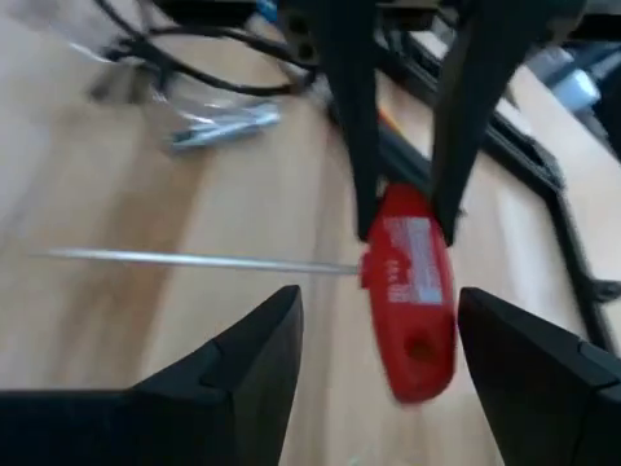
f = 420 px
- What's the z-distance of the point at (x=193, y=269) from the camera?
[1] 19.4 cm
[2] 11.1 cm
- 1
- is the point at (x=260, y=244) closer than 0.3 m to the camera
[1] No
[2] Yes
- 2
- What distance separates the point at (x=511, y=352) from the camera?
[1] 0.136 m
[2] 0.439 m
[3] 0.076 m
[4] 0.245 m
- 3
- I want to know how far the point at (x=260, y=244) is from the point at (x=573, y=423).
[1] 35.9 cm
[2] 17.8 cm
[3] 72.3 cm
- 2
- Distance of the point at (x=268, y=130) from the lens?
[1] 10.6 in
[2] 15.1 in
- 1
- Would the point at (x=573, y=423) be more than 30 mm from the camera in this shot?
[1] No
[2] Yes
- 2
